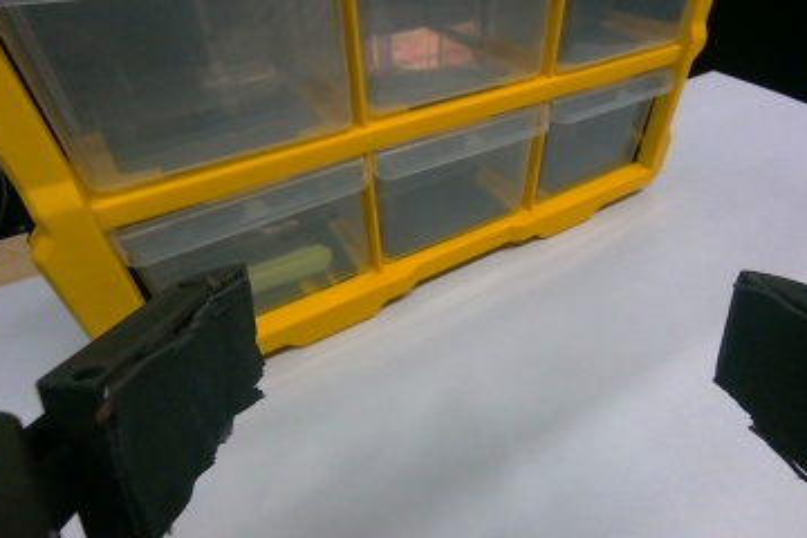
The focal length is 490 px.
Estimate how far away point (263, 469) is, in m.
0.233
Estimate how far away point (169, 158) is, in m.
0.198
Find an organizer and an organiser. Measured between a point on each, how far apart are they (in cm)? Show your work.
Organizer: pixel (335, 142), depth ≈ 22.9 cm
Organiser: pixel (288, 229), depth ≈ 24.8 cm
Difference in the image plane ≈ 4.9 cm
Depth difference = 24.8 − 22.9 = 1.9 cm
Distance = √(difference in the image plane² + depth difference²) = √(4.9² + 1.9²) = 5.3 cm
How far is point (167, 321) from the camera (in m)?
0.070
